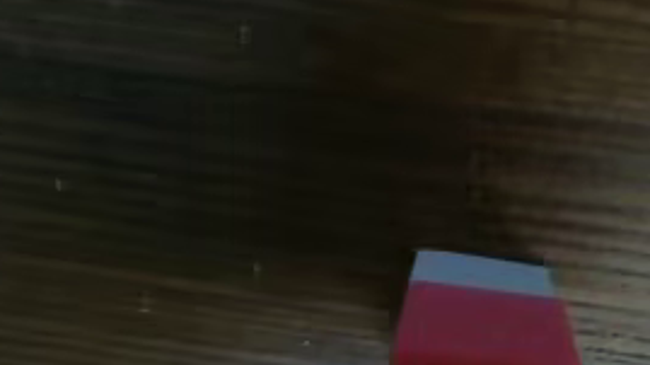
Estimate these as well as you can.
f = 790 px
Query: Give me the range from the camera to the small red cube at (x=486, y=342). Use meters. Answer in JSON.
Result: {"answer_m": 0.116}
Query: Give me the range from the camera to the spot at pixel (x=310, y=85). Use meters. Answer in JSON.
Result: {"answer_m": 0.150}
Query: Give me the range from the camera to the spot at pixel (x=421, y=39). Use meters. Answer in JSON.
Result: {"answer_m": 0.145}
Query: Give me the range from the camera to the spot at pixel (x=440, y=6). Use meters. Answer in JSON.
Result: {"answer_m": 0.143}
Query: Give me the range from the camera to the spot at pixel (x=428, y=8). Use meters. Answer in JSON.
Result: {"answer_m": 0.143}
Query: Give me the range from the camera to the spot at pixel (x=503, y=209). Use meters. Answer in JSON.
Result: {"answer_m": 0.147}
